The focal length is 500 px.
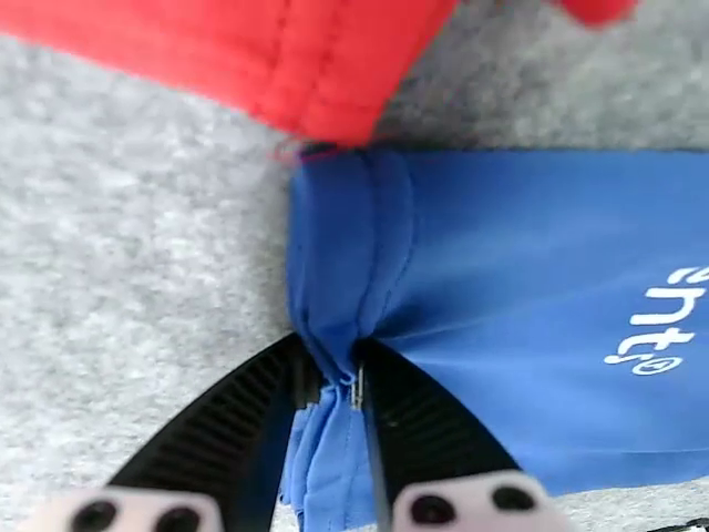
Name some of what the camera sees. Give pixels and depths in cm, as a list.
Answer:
- crumpled red shirt (278, 57): 6.1 cm

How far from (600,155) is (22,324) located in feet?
0.376

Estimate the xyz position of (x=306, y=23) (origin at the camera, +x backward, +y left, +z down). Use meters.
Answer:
(-0.059, 0.004, -0.028)

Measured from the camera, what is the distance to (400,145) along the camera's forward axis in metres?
0.081

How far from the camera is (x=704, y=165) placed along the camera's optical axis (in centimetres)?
8.9

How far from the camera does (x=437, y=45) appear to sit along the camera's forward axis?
0.070 m

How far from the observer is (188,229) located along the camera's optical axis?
90 mm

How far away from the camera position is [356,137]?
0.072 metres

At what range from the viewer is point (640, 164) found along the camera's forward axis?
87 millimetres

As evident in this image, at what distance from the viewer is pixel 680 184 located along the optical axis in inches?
3.51

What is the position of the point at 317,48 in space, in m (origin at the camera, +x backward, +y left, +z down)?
(-0.061, 0.003, -0.026)

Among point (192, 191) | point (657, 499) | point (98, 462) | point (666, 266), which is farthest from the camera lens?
point (657, 499)

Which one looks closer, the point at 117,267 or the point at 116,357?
the point at 117,267

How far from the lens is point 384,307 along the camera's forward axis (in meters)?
0.103

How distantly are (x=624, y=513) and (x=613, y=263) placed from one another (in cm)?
24.1

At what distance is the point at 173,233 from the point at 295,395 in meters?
0.049

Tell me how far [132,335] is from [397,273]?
60 mm

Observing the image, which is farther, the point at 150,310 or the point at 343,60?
the point at 150,310
